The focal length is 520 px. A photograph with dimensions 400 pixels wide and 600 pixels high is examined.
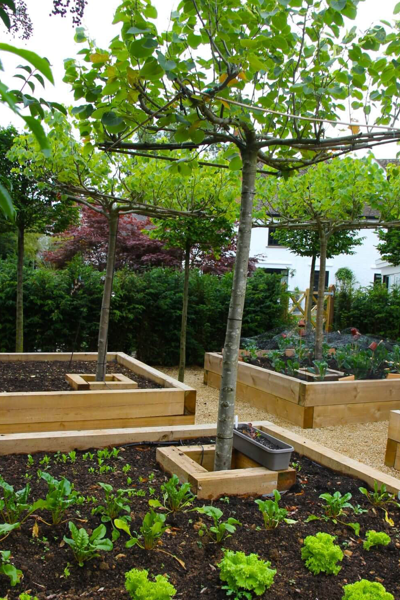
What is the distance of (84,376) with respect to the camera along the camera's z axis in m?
5.25

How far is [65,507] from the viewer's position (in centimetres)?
199

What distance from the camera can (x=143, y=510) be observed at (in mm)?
2220

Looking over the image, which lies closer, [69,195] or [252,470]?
[252,470]

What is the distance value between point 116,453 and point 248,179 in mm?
1618

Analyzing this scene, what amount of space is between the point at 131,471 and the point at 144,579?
3.55ft

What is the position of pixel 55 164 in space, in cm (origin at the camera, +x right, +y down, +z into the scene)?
(-135, -125, 496)

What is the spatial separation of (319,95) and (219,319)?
6813 millimetres

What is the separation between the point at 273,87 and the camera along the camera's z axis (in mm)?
2540

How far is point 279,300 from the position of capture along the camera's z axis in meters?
9.87

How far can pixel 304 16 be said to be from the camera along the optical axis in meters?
2.40

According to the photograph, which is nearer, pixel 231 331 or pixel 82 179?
pixel 231 331

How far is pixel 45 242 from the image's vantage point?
82.6ft

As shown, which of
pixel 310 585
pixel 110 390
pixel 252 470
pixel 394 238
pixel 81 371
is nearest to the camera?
pixel 310 585

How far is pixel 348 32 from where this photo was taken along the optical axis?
8.04 ft

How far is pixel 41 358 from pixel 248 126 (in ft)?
14.3

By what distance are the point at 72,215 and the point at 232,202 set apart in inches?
84.9

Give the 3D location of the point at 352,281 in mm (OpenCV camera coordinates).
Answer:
(5695, -660, 19271)

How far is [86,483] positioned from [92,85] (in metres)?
1.82

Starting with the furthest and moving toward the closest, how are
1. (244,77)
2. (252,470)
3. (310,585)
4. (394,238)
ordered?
1. (394,238)
2. (252,470)
3. (244,77)
4. (310,585)

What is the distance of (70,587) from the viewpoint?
5.48 ft

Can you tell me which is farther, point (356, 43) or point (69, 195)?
point (69, 195)

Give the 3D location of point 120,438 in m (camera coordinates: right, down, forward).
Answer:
(-0.47, 0.82, 3.04)
